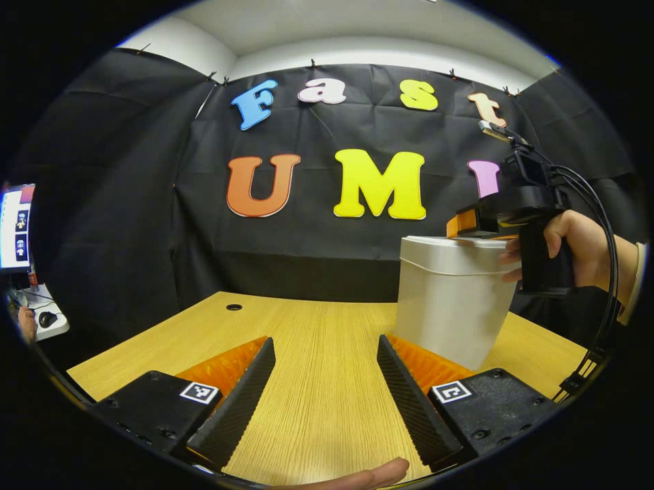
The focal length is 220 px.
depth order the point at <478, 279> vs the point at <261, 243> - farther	point at <261, 243>
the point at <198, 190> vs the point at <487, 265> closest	point at <487, 265>
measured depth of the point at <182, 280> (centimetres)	74.9
